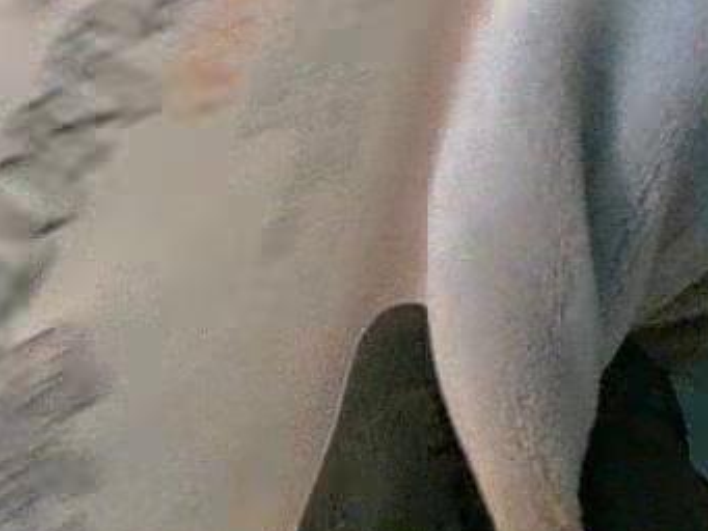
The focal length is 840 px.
**Question:** Compute the depth of the spot at 592,314 in camera coordinates. Use centimetres. No need to be exact. Format: JSON
**Answer:** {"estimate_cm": 6}

**Question:** Range to the spot at 59,370? Use centimetres. No need to be exact. Format: JSON
**Answer:** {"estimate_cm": 48}

**Question:** What's the 3D distance the spot at 657,214 to the spot at 82,312? Use centimetres. No need to be exact. Format: JSON
**Answer:** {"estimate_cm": 48}

**Question:** How far does the spot at 592,314 sit from the spot at 287,260? Use centimetres. No need to be exact. Format: JSON
**Answer:** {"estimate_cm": 50}

**Question:** Work out how far the spot at 243,146 is from the camera's viewpoint. Use centimetres. No need to be exact. Format: JSON
**Answer:** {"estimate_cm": 58}

**Question:** From the camera's point of view, how much farther is the spot at 287,260 than the spot at 640,476? Use centimetres. No need to be exact. Format: JSON
**Answer:** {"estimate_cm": 50}

**Question:** Depth check: is the spot at 657,214 in front of the spot at 82,312 from the camera's point of view? Format: JSON
**Answer:** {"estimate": true}

